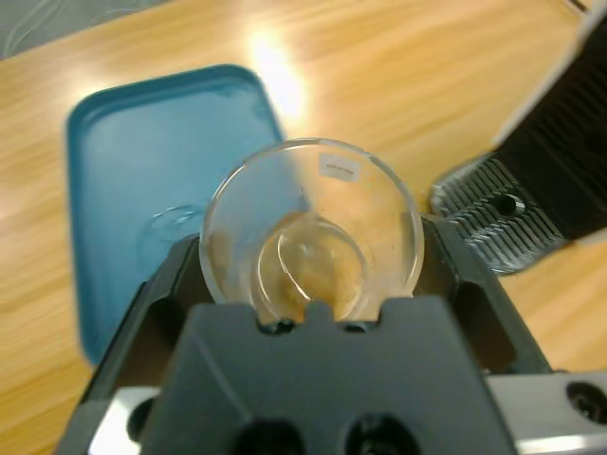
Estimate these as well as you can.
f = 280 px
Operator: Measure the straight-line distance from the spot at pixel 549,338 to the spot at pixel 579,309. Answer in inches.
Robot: 1.4
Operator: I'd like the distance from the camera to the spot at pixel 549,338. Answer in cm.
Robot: 19.5
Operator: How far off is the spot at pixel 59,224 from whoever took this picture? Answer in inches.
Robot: 8.3
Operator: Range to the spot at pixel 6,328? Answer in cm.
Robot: 18.5
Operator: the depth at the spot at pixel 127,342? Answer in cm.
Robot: 6.8
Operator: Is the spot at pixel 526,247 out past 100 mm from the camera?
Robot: Yes
